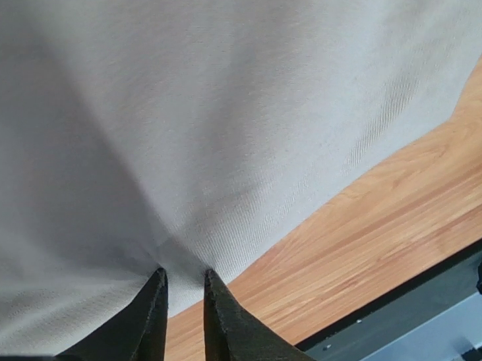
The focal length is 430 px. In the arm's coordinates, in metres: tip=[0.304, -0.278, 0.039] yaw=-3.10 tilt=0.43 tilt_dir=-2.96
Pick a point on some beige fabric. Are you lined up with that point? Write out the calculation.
Beige fabric: pixel (57, 129)
Spot straight below the gripper: (159, 227)
Offset right in the picture ~ -0.028 m
Offset up in the picture ~ 0.050 m
Picture right, in the arm's axes = (cos(yaw), sin(yaw)) = (cos(-3.10), sin(-3.10)) = (-0.999, -0.042)
Picture up, in the arm's axes = (-sin(yaw), cos(yaw)) = (0.042, -0.999)
Move = offset right * picture right + offset up * picture up = -0.028 * (-0.999, -0.042) + 0.050 * (0.042, -0.999) = (0.030, -0.049) m
New position = tip + move = (0.304, -0.278) + (0.030, -0.049) = (0.334, -0.327) m
Length of the move = sqrt(0.030**2 + (-0.049)**2) = 0.057 m
Lined up (within 0.02 m)? 0.057 >= 0.02, so no
